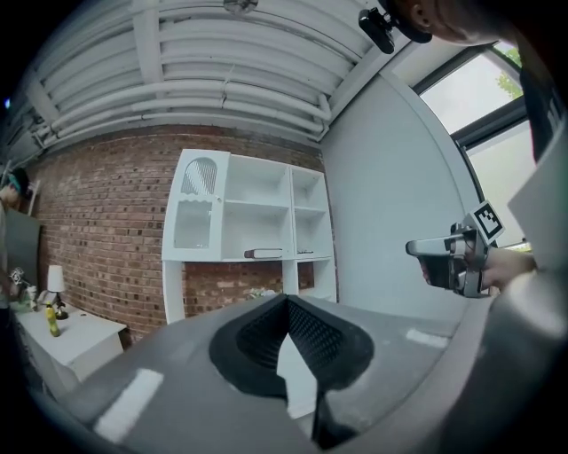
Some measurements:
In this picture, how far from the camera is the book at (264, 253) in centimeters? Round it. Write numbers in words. sixty-six centimetres
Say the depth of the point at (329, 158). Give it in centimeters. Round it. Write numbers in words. one hundred thirty-five centimetres
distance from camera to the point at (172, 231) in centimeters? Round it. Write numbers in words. fifty-four centimetres
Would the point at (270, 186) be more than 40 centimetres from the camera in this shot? yes
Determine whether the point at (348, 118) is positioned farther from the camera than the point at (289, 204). yes
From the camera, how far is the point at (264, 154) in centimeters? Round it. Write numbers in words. one hundred nineteen centimetres
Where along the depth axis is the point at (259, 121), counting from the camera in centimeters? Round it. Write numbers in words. one hundred seven centimetres
